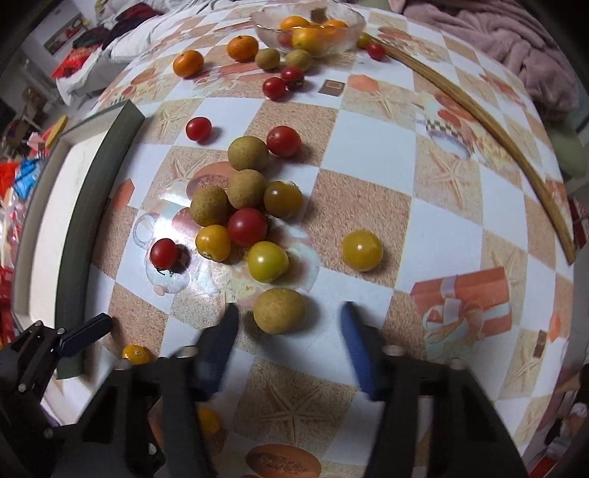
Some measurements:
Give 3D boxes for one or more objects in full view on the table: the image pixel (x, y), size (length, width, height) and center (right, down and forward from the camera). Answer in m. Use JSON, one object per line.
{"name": "yellow cherry tomato", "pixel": [362, 250], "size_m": [0.022, 0.020, 0.019], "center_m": [0.036, 0.008, 0.121]}
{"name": "yellow cherry tomato", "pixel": [213, 242], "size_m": [0.020, 0.019, 0.019], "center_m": [-0.046, 0.004, 0.130]}
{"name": "brown round fruit", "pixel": [246, 188], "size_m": [0.022, 0.021, 0.022], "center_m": [-0.027, -0.028, 0.135]}
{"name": "brown round fruit", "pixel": [209, 206], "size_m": [0.025, 0.023, 0.020], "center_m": [-0.051, -0.019, 0.136]}
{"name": "brown round fruit", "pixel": [247, 152], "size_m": [0.025, 0.020, 0.025], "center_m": [-0.029, -0.053, 0.140]}
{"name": "red cherry tomato", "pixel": [163, 254], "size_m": [0.019, 0.019, 0.016], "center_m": [-0.084, 0.011, 0.132]}
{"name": "red cherry tomato", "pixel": [282, 141], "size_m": [0.021, 0.016, 0.021], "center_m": [-0.006, -0.062, 0.142]}

